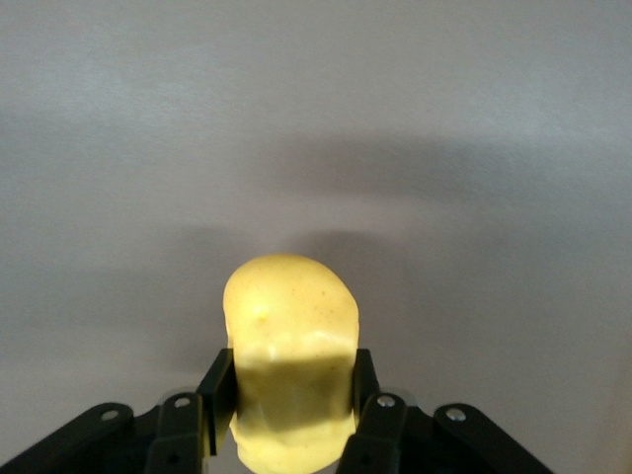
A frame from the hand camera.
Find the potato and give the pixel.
column 292, row 316
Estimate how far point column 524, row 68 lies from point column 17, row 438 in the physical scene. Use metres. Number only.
0.361
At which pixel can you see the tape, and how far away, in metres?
Tape not visible
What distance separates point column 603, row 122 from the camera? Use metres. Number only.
0.201
